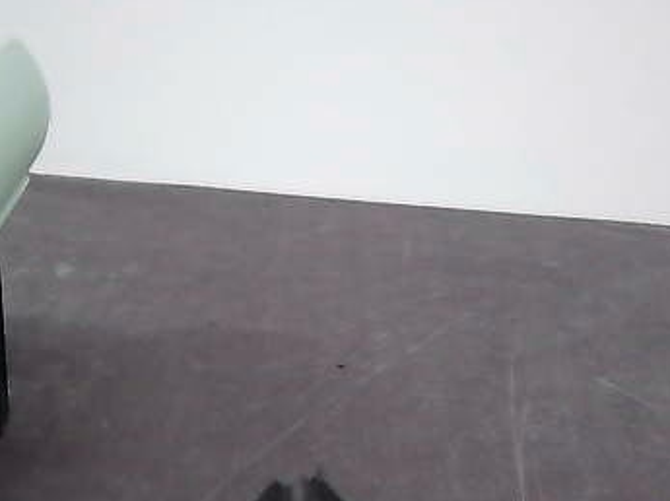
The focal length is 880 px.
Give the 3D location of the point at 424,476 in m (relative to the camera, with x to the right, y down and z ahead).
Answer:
(0.040, 0.102, 0.393)

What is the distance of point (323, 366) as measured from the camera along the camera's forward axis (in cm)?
47.5

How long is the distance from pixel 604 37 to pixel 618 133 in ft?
0.26

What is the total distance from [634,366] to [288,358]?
20.6cm

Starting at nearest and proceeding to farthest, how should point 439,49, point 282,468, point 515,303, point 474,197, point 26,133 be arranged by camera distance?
point 26,133 < point 282,468 < point 515,303 < point 439,49 < point 474,197

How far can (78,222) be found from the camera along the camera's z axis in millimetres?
627

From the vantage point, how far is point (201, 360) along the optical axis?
18.32 inches

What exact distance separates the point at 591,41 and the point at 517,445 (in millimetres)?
399

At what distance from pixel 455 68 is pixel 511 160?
9.1 cm

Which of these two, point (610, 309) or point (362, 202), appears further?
point (362, 202)

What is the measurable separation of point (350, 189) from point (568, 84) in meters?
0.19

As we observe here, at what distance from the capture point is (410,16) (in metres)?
0.69

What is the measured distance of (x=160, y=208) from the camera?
673 mm

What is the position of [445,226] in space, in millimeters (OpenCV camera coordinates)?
(89, -19, 712)

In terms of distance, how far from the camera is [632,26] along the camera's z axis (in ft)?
2.32

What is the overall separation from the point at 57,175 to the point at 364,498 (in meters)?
0.45

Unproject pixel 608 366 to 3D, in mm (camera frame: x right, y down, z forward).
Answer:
(160, 68, 519)

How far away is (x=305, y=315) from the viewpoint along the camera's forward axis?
531 mm

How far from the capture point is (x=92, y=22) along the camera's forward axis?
2.228 feet

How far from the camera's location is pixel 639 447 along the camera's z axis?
17.28 inches

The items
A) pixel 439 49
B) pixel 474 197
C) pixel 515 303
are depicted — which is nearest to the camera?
pixel 515 303

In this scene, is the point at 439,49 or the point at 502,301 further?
the point at 439,49

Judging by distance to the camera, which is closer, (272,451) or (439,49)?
(272,451)
